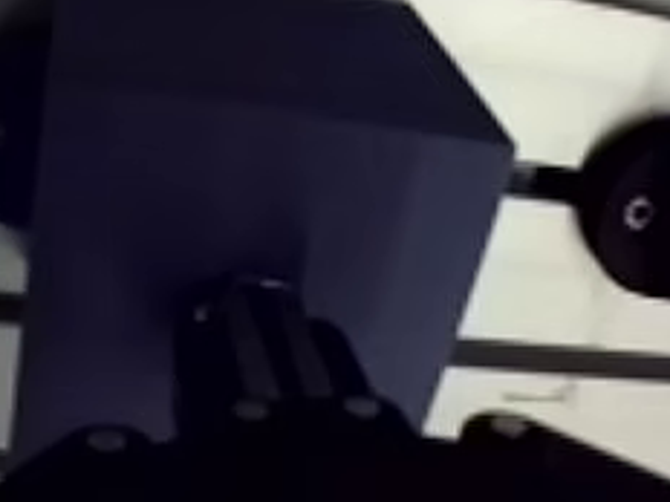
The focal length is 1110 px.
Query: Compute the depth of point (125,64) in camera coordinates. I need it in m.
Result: Its depth is about 0.169 m.
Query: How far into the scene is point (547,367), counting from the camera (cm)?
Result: 29.5 cm.
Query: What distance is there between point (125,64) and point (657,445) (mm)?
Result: I get 215 mm.
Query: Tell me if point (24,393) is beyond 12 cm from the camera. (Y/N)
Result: Y
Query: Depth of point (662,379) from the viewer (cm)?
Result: It's roughly 30.5 cm from the lens.
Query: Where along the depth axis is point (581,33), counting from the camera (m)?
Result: Its depth is about 0.244 m.
